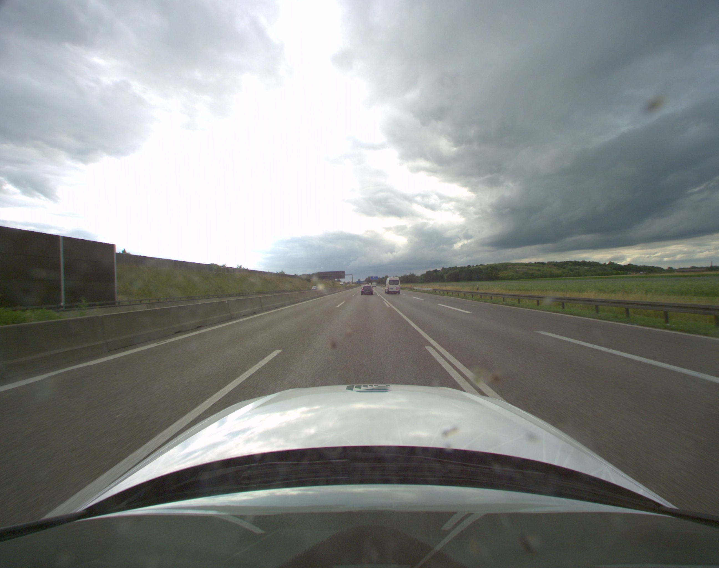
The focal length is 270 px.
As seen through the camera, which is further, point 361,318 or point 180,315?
point 361,318

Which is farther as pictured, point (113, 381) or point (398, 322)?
point (398, 322)

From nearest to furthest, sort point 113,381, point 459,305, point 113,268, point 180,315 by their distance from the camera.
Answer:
point 113,381 → point 180,315 → point 459,305 → point 113,268

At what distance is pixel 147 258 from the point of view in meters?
47.3

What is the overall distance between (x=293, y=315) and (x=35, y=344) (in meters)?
9.55

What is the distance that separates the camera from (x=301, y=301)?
2591cm

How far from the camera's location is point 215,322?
1131 centimetres

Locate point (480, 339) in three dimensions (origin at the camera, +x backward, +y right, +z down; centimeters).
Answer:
(-744, 321, 157)

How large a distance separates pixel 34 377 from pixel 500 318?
13.9 metres

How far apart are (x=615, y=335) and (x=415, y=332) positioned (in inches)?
221

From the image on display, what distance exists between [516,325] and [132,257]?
5584 centimetres

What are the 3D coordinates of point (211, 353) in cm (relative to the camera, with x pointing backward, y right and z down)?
(-642, -366, 168)

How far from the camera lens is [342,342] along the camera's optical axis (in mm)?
7338

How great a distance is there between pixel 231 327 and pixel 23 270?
2474cm

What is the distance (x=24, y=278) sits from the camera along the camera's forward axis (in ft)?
70.4

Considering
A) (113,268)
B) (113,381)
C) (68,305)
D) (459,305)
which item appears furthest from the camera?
(113,268)

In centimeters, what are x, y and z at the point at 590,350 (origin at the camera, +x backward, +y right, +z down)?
(-608, 511, 153)

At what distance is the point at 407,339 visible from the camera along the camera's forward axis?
24.9 feet

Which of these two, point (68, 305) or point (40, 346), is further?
point (68, 305)

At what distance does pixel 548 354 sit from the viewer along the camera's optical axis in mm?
5843

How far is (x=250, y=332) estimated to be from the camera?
30.3ft

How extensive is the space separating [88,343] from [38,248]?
26667 millimetres

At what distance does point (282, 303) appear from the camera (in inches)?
797
